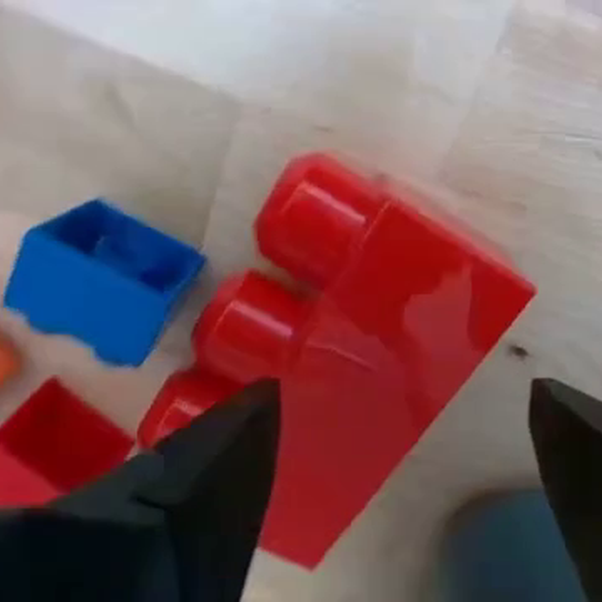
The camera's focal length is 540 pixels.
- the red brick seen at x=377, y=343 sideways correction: Left by 0.6 cm
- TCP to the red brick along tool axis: 1.1 cm
